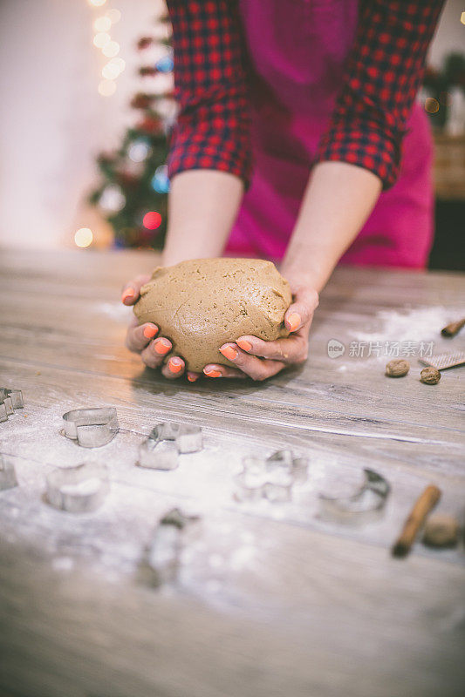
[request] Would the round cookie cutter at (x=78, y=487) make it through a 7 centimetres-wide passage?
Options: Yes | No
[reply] Yes
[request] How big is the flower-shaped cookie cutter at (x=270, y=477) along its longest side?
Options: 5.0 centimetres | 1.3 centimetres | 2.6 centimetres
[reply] 5.0 centimetres
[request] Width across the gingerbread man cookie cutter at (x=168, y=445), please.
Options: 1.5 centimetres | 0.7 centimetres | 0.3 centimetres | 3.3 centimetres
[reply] 3.3 centimetres
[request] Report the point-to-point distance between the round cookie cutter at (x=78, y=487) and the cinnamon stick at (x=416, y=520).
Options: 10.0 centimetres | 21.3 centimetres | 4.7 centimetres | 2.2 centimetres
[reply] 21.3 centimetres
